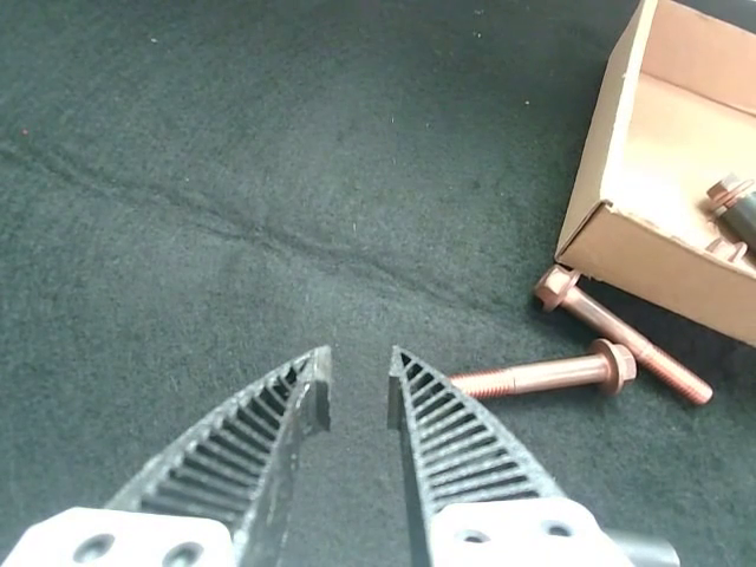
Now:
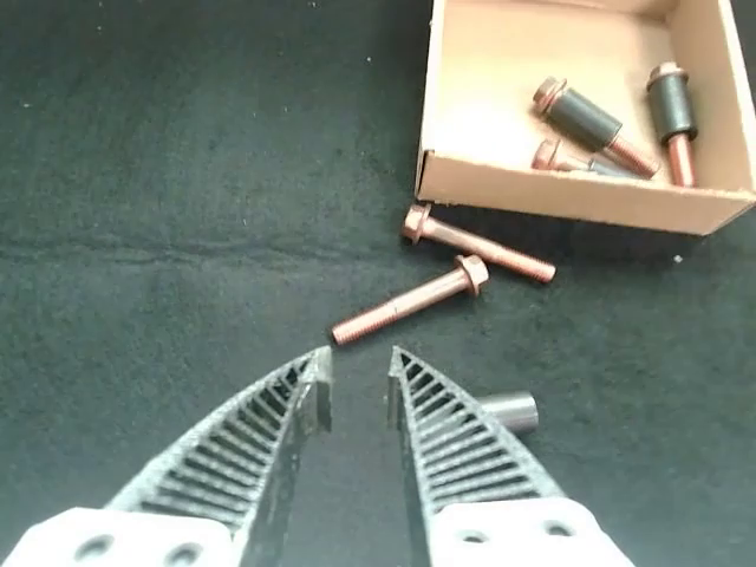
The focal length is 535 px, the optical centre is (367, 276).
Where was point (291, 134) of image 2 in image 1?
[427, 151]
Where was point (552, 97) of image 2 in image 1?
[733, 195]
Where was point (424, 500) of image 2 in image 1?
on the gripper
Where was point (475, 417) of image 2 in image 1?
on the gripper
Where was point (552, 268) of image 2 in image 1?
[708, 390]
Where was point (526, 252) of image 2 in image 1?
[676, 361]
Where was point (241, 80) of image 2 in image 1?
[386, 83]
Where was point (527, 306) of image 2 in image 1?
[668, 427]
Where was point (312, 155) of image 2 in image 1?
[445, 179]
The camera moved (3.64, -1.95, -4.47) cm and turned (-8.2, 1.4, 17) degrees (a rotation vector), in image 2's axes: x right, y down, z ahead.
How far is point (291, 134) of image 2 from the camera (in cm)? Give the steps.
Match in image 1: (427, 151)
Lens distortion: small
Corrected for the turn = (427, 151) rotated by (8.2, -1.4, -17) degrees = (364, 57)
Disparity in y = 57 - 134 = -77 px
Pixels from centre = 57 - 276 = -219 px
Depth = (focal length * move down - pixels from centre * move ahead) / disparity = (535 * (-1.95) - (-219) * (-4.47)) / (-77) = (-1043.25 - 978.93) / (-77) = -2022.18 / (-77) = 26.3 cm
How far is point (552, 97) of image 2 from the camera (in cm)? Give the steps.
Match in image 1: (733, 195)
Lens distortion: small
Corrected for the turn = (733, 195) rotated by (8.2, -1.4, -17) degrees = (679, 11)
Disparity in x = 679 - 552 = 127 px
Pixels from centre = 679 - 367 = 312 px
Depth = (focal length * move right - pixels from centre * move ahead) / disparity = (535 * 3.64 - 312 * (-4.47)) / 127 = (1947.4 - (-1394.64)) / 127 = 3342.04 / 127 = 26.3 cm
